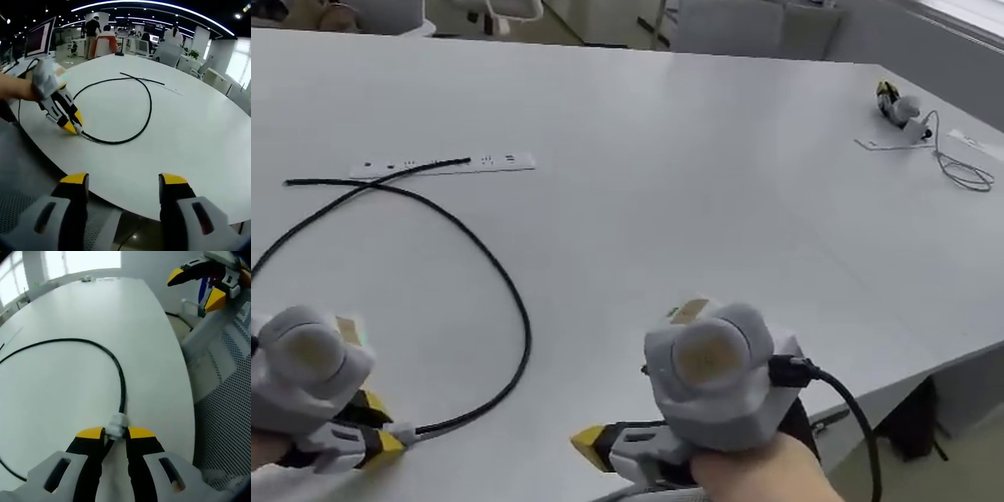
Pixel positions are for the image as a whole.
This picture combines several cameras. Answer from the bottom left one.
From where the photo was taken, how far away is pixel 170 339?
0.244m

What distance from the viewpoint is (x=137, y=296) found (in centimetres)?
45.5

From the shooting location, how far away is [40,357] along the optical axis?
0.190 metres

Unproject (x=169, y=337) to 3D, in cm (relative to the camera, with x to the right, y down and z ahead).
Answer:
(11.0, -9.6, 24.8)

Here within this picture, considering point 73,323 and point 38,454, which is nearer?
point 38,454

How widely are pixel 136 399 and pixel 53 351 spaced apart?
0.654 ft

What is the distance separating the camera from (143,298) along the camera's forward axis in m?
0.438

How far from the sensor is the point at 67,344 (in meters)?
0.214

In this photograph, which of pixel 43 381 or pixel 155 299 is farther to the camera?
pixel 155 299

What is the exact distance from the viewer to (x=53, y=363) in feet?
0.597

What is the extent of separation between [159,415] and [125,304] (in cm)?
39.7

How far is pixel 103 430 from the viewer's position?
0.109 m

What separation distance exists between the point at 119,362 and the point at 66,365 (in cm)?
9.9

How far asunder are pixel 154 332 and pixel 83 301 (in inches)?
14.70

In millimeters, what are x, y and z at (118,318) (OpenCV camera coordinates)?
(-19, -167, 286)

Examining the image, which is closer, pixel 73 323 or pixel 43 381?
pixel 43 381

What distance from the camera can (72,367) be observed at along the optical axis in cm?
18.0

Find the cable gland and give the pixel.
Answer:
[116,425]
